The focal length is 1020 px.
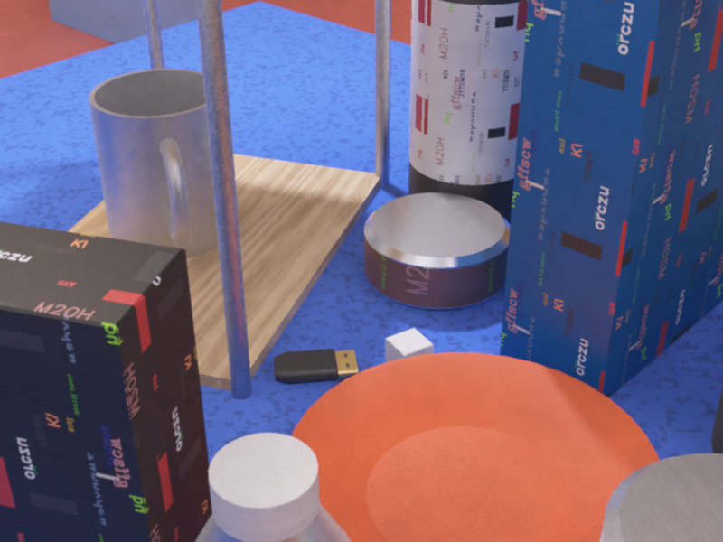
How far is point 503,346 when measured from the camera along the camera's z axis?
532 millimetres

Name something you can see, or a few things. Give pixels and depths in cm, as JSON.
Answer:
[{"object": "plug", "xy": [314, 366], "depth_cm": 51.7}, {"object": "mug", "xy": [148, 155], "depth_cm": 57.2}, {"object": "can", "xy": [436, 251], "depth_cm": 56.1}]

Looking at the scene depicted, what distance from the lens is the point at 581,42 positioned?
0.428 m

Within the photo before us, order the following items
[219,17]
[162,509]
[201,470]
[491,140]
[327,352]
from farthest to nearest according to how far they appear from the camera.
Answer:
[491,140] → [327,352] → [219,17] → [201,470] → [162,509]

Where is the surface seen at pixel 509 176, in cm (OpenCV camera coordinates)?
(9.0, -5.7, 62.3)

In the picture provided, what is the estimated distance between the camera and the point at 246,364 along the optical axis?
49.8 cm

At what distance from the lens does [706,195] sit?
50.3cm

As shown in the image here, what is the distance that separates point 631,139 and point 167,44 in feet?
2.049

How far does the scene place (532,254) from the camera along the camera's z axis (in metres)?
0.493

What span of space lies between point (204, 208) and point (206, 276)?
41mm

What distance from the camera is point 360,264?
0.617 meters

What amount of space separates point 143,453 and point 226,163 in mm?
177

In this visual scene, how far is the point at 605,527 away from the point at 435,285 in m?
0.280

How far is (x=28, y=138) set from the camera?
77.7 centimetres

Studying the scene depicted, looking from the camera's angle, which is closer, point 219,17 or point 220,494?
point 220,494

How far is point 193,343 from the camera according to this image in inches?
12.50

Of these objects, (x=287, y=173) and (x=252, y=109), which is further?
(x=252, y=109)

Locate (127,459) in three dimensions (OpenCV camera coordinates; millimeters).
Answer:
(-66, 54, 291)
